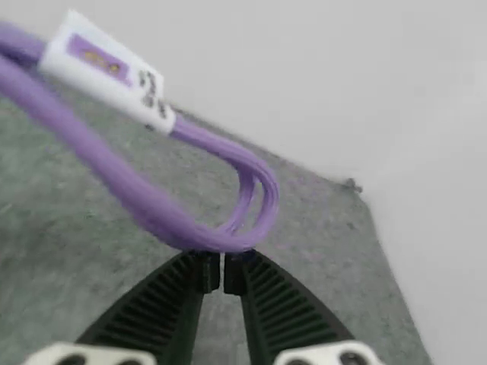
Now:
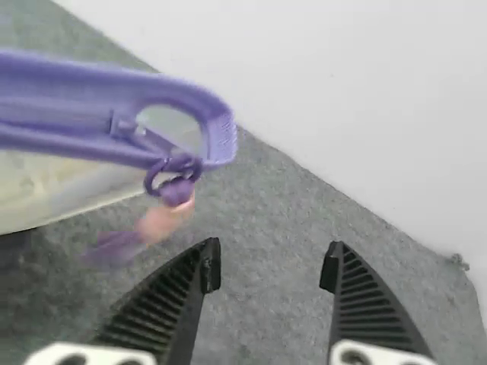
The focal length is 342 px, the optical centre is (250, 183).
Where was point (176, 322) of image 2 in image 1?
on the gripper
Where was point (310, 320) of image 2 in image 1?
hidden
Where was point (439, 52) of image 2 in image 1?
out of view
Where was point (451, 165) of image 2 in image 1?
[339, 88]
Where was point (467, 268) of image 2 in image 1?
[360, 191]
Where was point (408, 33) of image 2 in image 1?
out of view
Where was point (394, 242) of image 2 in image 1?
[292, 179]
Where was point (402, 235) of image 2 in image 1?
[300, 169]
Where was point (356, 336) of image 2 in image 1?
on the gripper
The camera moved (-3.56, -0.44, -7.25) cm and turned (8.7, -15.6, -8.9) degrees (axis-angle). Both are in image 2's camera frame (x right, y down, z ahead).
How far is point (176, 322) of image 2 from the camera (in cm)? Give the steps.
In image 1: it moves with the camera, so can't triangulate
Estimated depth ≈ 8.7 cm
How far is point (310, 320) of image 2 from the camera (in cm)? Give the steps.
In image 1: hidden, so can't triangulate
Estimated depth ≈ 36.9 cm
